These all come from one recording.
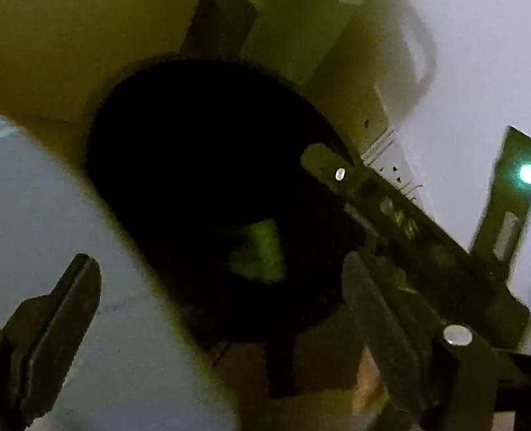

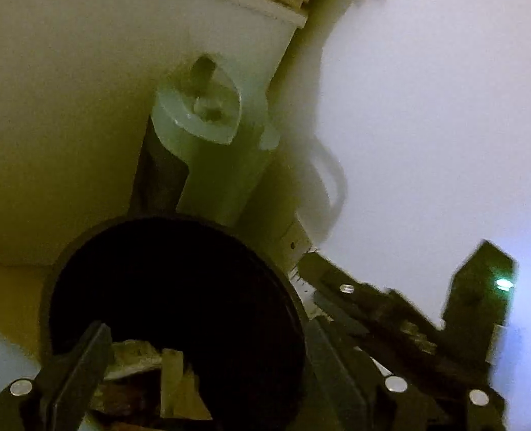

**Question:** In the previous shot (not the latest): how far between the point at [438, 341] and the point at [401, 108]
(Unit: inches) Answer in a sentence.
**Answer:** The point at [401, 108] lies at a distance from the point at [438, 341] of about 20.0 in.

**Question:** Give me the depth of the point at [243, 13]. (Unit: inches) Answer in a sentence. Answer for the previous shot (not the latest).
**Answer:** The camera sees the point at [243, 13] at a depth of 17.0 in.

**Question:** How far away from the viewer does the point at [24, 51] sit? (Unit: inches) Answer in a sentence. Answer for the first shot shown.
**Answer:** From the look of it, the point at [24, 51] is 24.2 in from the camera.

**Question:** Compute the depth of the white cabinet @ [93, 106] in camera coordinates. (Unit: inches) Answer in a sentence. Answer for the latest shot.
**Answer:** Seen from the camera, the white cabinet @ [93, 106] lies at a depth of 18.1 in.

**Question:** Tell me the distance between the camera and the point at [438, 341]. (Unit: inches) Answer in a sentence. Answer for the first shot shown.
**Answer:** The distance between the lens and the point at [438, 341] is 3.0 in.

